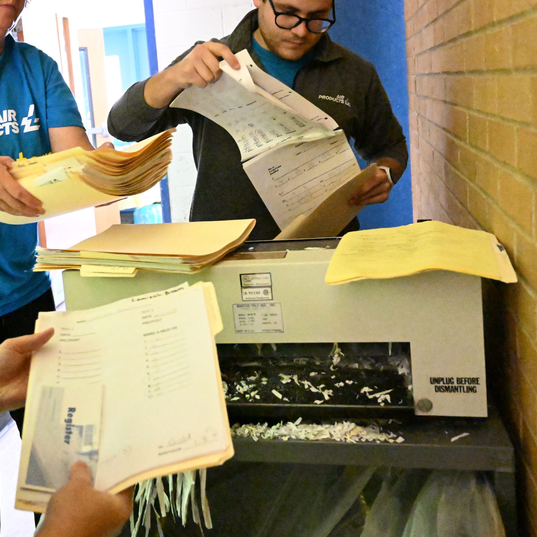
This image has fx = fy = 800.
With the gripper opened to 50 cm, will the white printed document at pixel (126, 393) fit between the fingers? Yes
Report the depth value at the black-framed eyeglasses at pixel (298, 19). 157.6 cm
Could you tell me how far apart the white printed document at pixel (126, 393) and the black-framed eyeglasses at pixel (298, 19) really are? 92.4 cm
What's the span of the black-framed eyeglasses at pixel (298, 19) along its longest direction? 12.7 cm
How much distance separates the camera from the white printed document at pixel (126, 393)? 91.0 cm
